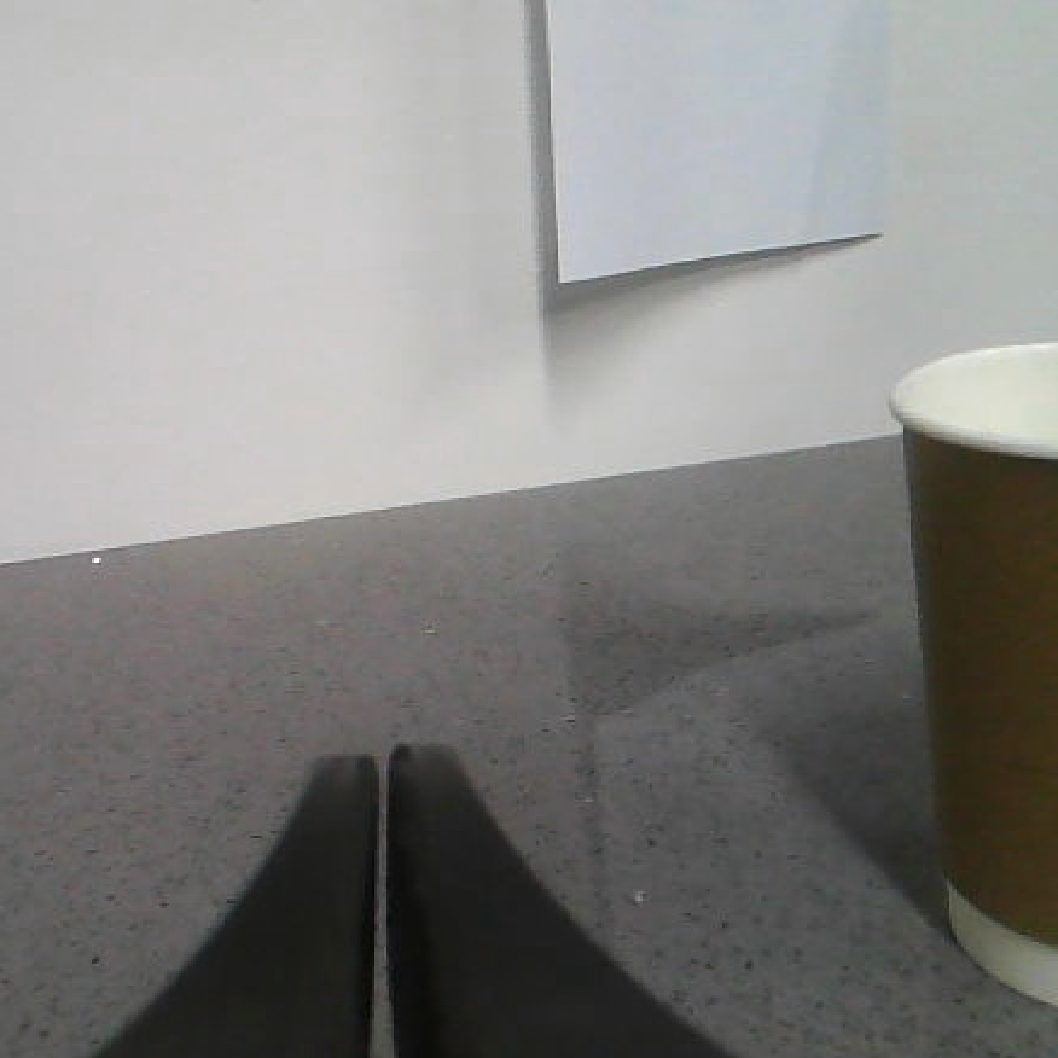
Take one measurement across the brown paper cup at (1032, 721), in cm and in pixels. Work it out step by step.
Physical size ≈ 14.8 cm
Opposite edges: (1032, 349), (1032, 993)
Size in the image = 993 - 349 = 644 px
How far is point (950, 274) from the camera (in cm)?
64.9
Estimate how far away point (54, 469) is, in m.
0.656
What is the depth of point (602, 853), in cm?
33.6
